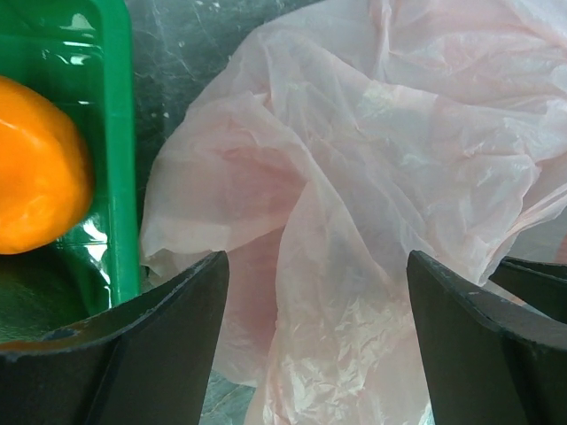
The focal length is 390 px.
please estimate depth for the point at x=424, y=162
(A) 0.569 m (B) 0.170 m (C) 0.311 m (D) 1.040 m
B
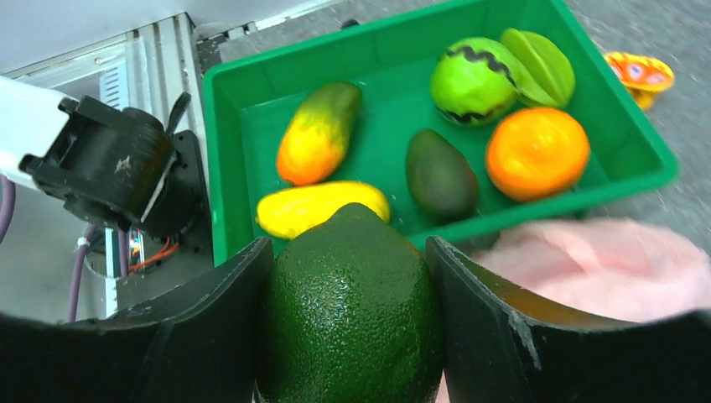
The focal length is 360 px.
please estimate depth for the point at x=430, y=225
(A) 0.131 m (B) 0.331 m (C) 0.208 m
B
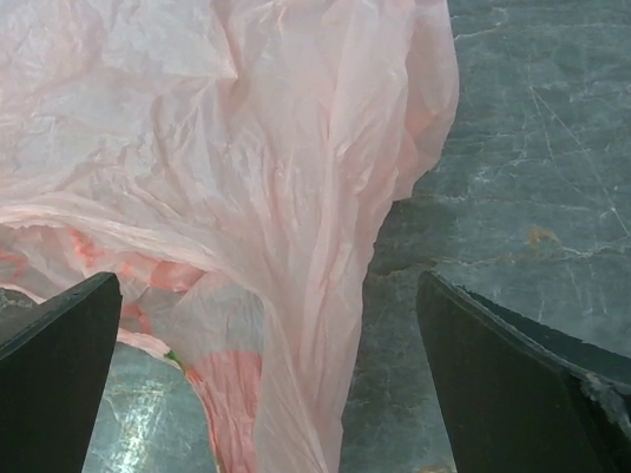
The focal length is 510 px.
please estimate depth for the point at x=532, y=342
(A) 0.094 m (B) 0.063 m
A
